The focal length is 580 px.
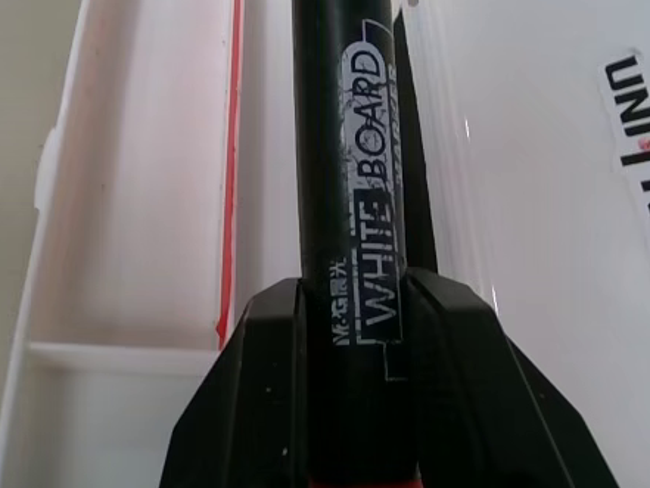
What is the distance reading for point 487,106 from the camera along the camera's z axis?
14.5cm

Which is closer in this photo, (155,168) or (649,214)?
(649,214)

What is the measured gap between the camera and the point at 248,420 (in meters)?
0.063

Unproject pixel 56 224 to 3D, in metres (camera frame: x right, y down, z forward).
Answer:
(-0.061, -0.004, 0.129)

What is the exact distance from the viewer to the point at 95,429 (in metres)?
0.123

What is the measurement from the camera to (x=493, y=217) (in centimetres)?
13.4

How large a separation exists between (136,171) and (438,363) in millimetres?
104

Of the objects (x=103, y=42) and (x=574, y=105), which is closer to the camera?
(x=574, y=105)

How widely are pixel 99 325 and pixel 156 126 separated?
0.056 m

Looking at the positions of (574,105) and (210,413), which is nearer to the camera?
(210,413)

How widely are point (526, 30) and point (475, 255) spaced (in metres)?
0.057

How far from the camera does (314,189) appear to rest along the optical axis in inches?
3.80

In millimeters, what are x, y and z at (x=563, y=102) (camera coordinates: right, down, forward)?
(52, -31, 127)

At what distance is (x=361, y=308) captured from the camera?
0.089m

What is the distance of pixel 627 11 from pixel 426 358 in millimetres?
91

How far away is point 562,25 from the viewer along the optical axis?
0.435 ft

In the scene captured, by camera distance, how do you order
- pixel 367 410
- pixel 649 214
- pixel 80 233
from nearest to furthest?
1. pixel 367 410
2. pixel 649 214
3. pixel 80 233

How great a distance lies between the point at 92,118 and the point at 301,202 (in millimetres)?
76

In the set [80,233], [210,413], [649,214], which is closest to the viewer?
[210,413]

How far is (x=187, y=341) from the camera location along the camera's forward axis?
139mm

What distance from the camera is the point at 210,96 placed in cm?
16.4

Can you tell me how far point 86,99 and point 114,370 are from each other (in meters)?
0.068

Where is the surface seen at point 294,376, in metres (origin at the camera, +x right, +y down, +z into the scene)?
(-0.004, 0.015, 0.068)
